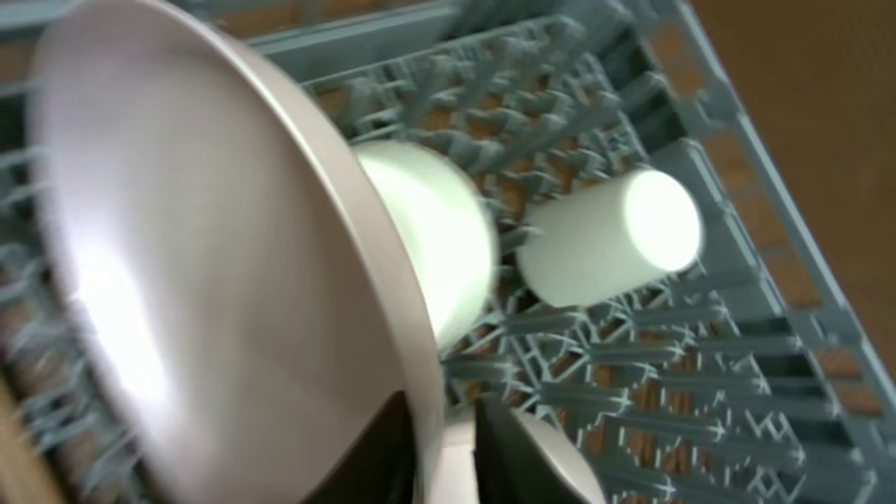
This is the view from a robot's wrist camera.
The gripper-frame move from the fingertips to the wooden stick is 18.0 cm to the left, 9.3 cm down and 6.3 cm forward.
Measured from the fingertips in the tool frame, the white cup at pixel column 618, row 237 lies 9.1 cm to the right, 2.2 cm down and 14.9 cm forward.
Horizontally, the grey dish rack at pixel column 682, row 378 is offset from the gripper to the right.
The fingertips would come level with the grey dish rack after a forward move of 21.2 cm.
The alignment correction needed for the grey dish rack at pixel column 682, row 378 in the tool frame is 18.7 cm to the right and 16.9 cm down.
